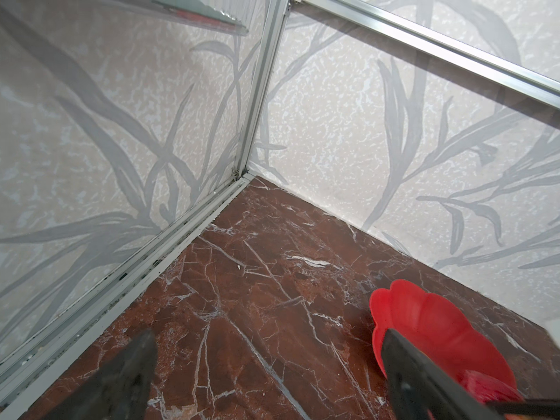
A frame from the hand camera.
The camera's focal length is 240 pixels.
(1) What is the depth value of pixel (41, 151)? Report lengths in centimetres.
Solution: 21.8 centimetres
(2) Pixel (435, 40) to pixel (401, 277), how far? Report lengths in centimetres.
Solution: 44.2 centimetres
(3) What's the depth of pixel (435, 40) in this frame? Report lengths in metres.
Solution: 0.427 metres
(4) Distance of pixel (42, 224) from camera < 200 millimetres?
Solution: nope
